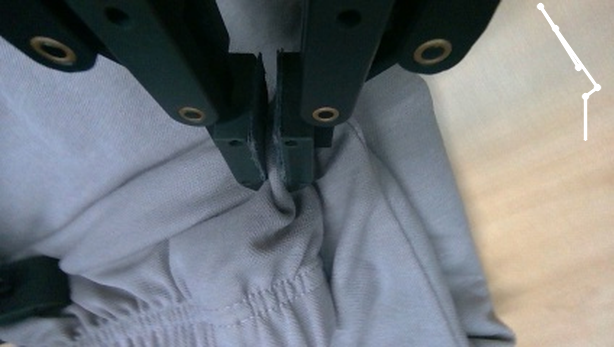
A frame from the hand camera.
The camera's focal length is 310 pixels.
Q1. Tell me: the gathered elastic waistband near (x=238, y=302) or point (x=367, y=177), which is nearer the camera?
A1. point (x=367, y=177)

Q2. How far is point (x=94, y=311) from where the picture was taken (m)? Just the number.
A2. 0.14

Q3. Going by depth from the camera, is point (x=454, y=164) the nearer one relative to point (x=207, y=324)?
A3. Yep.

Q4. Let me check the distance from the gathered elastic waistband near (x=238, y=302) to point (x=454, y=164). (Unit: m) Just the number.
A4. 0.09

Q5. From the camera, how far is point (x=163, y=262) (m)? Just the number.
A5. 0.13

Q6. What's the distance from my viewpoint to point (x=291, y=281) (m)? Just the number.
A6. 0.11

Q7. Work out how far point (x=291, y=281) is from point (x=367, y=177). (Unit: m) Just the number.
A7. 0.05

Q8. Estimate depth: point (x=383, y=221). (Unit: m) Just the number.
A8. 0.10

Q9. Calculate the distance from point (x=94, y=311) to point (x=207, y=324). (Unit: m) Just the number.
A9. 0.05

